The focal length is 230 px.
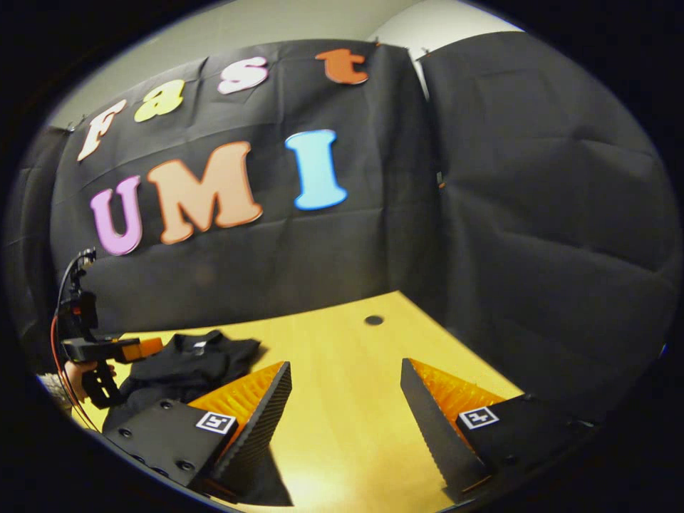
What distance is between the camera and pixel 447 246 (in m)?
0.953

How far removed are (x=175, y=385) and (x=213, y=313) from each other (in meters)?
0.422

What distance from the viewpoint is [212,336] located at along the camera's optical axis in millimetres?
536

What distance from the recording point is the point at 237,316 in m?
0.741

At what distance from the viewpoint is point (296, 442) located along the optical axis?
0.241 metres

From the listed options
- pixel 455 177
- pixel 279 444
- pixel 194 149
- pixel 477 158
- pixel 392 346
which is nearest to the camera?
pixel 279 444

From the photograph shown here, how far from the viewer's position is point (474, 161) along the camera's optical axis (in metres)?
0.721

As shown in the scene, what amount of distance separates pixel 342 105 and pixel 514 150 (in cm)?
62.9

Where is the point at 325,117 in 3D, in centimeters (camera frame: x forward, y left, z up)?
(70.4, 5.6, 56.6)

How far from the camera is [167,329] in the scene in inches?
26.25

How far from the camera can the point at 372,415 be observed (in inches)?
11.71

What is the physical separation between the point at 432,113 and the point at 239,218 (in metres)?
0.938

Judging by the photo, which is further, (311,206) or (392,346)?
(311,206)

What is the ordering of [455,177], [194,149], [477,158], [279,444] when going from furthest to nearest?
1. [455,177]
2. [477,158]
3. [194,149]
4. [279,444]

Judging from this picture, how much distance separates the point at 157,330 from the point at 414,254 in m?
1.072

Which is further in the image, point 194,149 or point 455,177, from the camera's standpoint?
point 455,177

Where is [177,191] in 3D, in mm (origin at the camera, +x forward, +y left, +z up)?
(608, 537, 262)

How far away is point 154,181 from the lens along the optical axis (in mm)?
574

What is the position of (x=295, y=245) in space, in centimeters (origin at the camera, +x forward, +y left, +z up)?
(75.2, 15.0, 4.3)

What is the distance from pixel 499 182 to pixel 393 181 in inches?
15.34

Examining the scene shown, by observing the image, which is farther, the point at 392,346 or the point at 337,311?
the point at 337,311

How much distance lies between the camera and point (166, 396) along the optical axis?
284 mm

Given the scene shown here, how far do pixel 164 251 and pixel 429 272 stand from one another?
1020 millimetres
